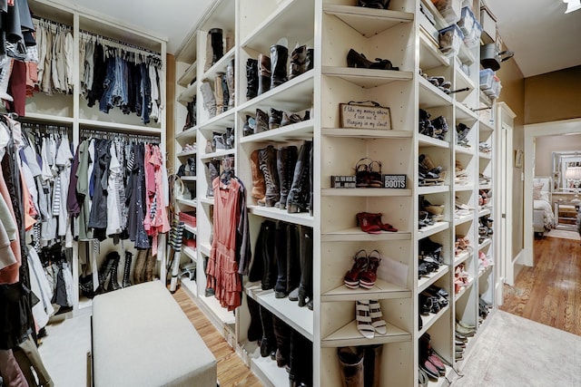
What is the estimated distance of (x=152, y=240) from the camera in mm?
2672

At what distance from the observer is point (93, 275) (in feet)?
8.10

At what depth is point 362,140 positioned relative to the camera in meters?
1.38

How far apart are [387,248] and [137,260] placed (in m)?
2.82

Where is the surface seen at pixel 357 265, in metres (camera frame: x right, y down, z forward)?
(0.36, 0.38, 1.33)

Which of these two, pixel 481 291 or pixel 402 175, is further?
pixel 481 291

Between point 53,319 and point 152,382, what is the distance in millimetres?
2064

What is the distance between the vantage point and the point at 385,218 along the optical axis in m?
1.32

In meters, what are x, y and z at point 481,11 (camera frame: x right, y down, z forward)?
(1.67, -1.59, 2.17)

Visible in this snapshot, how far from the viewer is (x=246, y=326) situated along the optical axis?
1875mm

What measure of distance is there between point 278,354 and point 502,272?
9.57 ft

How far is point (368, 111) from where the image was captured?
1.24m

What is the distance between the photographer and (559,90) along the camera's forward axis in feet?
11.6

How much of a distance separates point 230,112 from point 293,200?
953mm

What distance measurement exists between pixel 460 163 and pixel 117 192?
3146 millimetres

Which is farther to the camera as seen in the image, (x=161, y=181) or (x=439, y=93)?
(x=161, y=181)

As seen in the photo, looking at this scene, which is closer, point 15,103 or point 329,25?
point 329,25

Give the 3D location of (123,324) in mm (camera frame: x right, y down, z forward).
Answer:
(-933, 728, 1384)

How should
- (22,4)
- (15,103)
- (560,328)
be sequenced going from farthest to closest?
(560,328) → (15,103) → (22,4)

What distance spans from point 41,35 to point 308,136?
2.50m

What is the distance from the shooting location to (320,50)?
3.84ft

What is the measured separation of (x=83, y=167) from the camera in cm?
224

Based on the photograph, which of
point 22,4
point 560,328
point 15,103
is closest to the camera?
point 22,4
